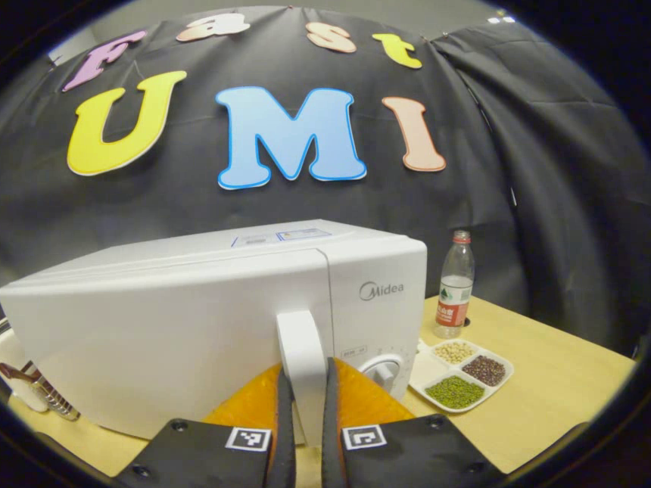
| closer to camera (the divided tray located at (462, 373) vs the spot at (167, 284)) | The spot at (167, 284). |
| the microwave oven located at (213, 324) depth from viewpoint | 12.0 centimeters. |
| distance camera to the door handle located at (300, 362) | 10.8 centimeters. |
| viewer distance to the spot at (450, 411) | 21.7 centimeters. |
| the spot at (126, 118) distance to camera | 36.0 centimeters. |
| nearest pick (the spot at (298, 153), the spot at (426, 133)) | The spot at (298, 153). |
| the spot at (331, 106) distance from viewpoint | 55.7 centimeters. |
